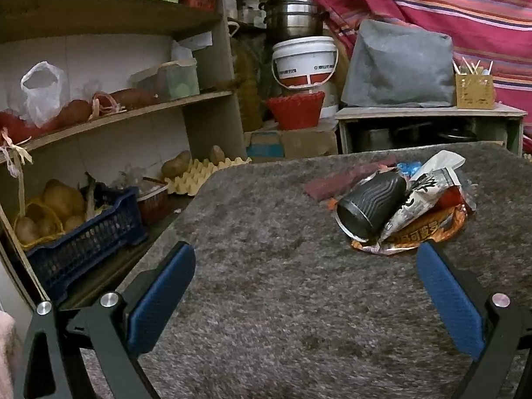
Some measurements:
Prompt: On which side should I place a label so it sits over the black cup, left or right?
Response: right

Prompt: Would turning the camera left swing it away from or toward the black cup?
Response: away from

